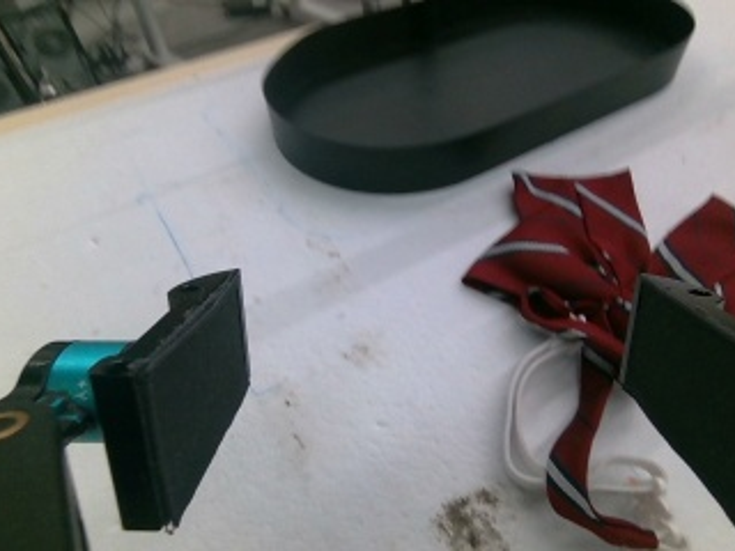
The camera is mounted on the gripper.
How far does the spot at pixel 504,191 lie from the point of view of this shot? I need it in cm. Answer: The spot at pixel 504,191 appears at a camera distance of 26.0 cm.
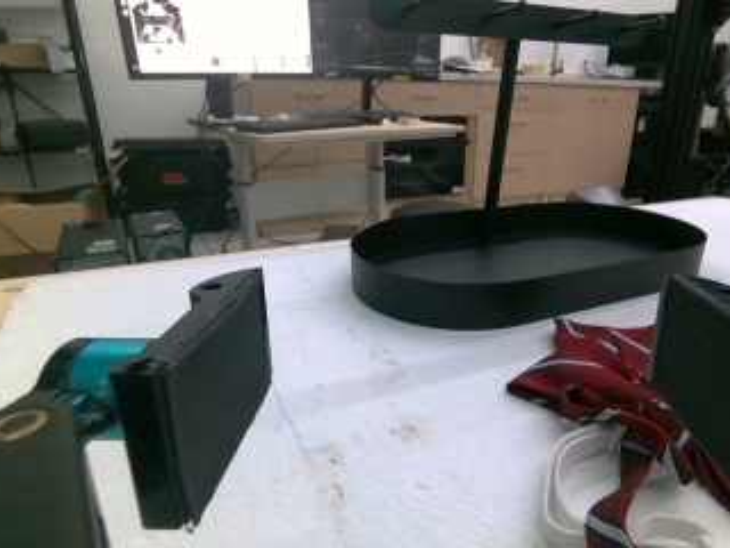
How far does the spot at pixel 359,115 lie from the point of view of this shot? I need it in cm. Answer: The spot at pixel 359,115 appears at a camera distance of 189.8 cm.
